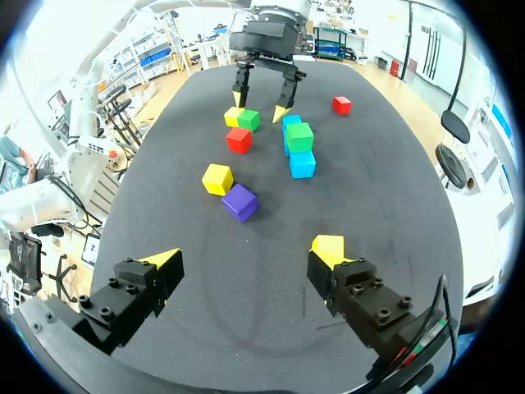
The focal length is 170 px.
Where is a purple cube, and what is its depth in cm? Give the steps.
Position in the image: (239, 200)
Endpoints: (231, 212), (250, 192)
Span in pixels = √((250 − 231)² + (212 − 192)²) = 28 px
True span ≈ 3.2 cm
Depth = focal length × true span ÷ span in pixels = 170 × 3.2 ÷ 28 = 19.4 cm
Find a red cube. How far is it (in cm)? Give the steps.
Position in the image: (239, 137)
Endpoints: (235, 152), (242, 128)
Span in pixels = √((242 − 235)² + (152 − 128)²) = 25 px
True span ≈ 4.0 cm
Depth = focal length × true span ÷ span in pixels = 170 × 4.0 ÷ 25 = 27.2 cm
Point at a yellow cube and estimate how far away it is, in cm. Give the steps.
Position in the image: (217, 180)
Endpoints: (214, 194), (220, 165)
Span in pixels = √((220 − 214)² + (194 − 165)²) = 30 px
True span ≈ 4.0 cm
Depth = focal length × true span ÷ span in pixels = 170 × 4.0 ÷ 30 = 22.7 cm
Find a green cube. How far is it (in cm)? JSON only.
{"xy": [299, 135], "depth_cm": 20.4}
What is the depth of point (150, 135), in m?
0.361
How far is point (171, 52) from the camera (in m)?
2.797
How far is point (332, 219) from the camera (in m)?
0.202
